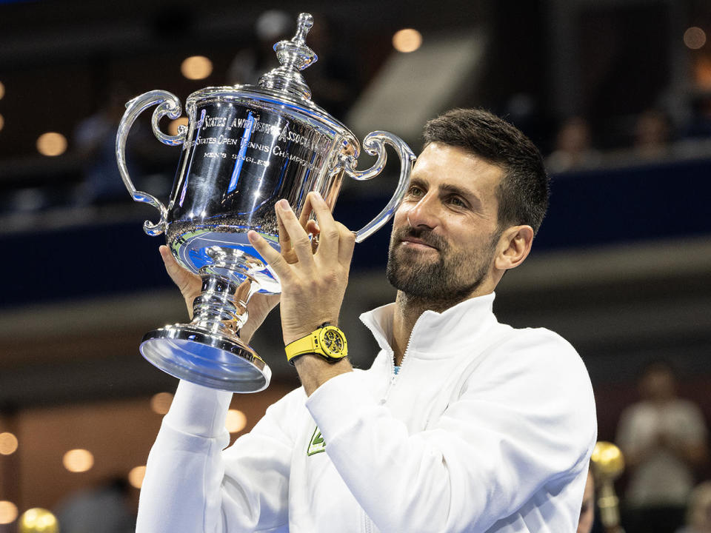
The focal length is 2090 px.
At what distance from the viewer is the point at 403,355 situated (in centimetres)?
437

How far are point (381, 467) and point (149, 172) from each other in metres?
12.3

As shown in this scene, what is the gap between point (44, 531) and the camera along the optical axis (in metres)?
6.03

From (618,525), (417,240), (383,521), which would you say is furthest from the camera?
(618,525)

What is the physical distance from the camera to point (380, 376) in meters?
4.38

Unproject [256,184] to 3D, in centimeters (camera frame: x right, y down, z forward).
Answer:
(-18, -15, 380)

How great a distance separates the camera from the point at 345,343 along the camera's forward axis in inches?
143

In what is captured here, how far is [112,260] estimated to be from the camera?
14742mm

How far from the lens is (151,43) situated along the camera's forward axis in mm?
21172

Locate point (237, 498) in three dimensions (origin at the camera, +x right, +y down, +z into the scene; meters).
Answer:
(-0.24, 0.47, 4.24)

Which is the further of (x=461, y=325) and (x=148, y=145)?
(x=148, y=145)

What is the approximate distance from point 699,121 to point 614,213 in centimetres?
166

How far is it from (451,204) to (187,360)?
0.65m

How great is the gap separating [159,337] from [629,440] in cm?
886

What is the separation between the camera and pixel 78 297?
14898 mm

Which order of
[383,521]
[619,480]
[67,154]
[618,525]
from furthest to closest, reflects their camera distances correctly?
1. [67,154]
2. [619,480]
3. [618,525]
4. [383,521]

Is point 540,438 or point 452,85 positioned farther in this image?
point 452,85

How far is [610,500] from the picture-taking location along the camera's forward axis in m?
5.62

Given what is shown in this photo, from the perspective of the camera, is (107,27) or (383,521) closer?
(383,521)

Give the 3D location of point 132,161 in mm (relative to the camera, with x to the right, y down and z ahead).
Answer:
(-1625, -765, 15281)

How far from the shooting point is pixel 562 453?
3.67m

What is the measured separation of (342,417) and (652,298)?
1266 cm

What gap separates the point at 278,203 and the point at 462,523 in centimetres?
67
